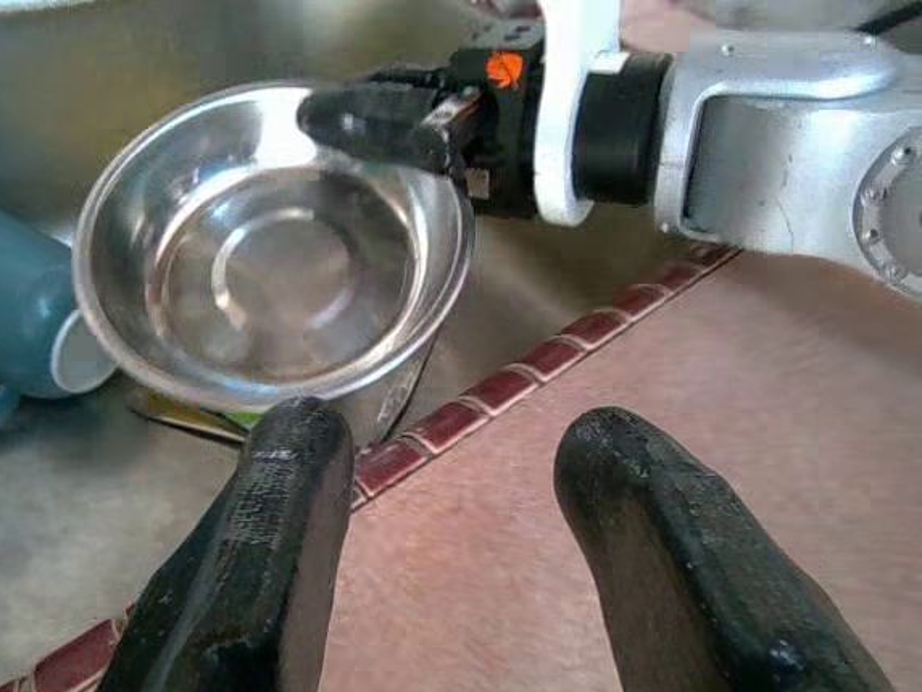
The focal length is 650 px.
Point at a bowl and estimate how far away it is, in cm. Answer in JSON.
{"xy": [261, 266], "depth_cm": 27.2}
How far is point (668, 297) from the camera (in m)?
0.20
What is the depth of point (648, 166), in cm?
21.3
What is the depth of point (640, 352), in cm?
18.5
